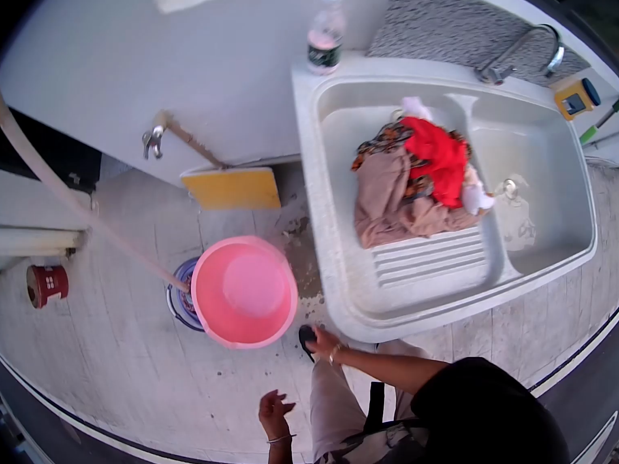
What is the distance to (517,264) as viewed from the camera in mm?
602

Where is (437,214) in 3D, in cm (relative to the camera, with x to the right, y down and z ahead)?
(19.7, -2.9, 35.0)

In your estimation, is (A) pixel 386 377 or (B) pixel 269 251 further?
(B) pixel 269 251

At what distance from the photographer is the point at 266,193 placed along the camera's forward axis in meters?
1.040

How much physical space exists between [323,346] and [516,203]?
0.712 m

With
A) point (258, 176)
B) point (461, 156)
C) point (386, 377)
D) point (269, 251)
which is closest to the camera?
point (461, 156)

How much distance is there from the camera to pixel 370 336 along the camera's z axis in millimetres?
362

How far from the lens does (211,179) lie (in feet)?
3.083

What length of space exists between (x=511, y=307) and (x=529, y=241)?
0.859m

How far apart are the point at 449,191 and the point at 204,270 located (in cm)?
69.8

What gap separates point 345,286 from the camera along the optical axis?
0.376 meters

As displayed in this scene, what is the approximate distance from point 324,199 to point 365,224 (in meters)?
0.091

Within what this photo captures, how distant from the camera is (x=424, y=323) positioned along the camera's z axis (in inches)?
14.22

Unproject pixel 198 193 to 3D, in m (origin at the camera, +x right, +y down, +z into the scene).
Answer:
(-0.501, -0.173, 1.030)

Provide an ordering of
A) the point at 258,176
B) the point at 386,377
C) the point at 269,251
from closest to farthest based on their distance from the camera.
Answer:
1. the point at 386,377
2. the point at 269,251
3. the point at 258,176

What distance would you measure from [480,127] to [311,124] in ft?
1.712

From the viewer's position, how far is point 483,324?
3.735 ft

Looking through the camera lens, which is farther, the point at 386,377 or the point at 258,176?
the point at 258,176

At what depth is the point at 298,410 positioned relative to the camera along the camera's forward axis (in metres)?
1.163

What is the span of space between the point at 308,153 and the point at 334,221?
11.7 centimetres

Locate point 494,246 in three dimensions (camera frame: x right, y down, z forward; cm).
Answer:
(37.8, 2.6, 40.8)

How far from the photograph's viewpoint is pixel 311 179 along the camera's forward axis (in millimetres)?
383

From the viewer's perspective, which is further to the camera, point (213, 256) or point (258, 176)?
point (258, 176)
